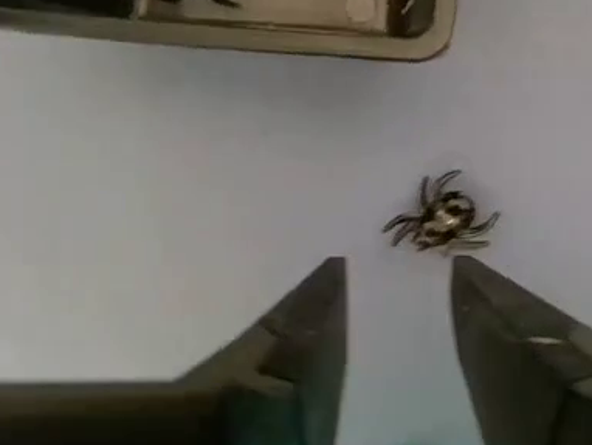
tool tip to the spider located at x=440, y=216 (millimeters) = 53
